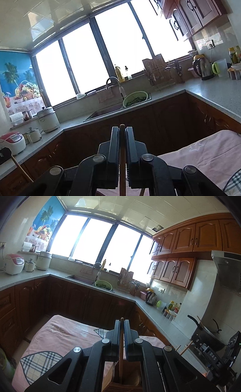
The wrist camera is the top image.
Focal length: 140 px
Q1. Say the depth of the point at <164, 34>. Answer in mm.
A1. 1886mm

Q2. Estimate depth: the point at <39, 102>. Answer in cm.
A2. 217.2cm

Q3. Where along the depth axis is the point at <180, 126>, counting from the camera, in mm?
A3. 1320mm

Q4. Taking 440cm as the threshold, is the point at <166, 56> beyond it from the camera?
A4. no

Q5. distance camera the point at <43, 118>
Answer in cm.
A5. 161.1cm

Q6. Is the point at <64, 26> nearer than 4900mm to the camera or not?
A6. yes

